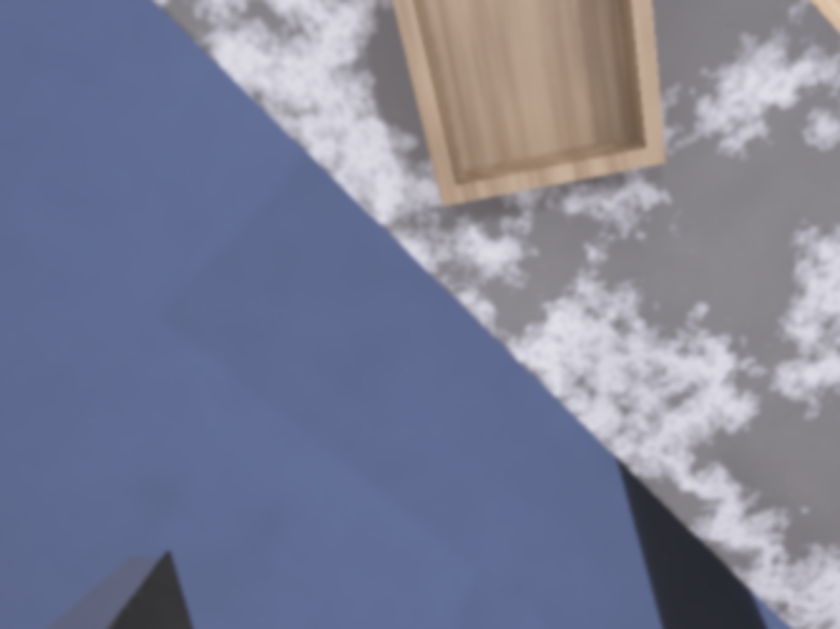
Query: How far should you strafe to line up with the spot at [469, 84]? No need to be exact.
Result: 22 mm left
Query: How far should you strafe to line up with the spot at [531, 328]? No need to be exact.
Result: 2 mm right
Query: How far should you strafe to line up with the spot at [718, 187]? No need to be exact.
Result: 78 mm right
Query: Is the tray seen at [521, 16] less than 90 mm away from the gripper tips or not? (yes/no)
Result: no
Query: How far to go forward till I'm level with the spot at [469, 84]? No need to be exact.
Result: approx. 190 mm
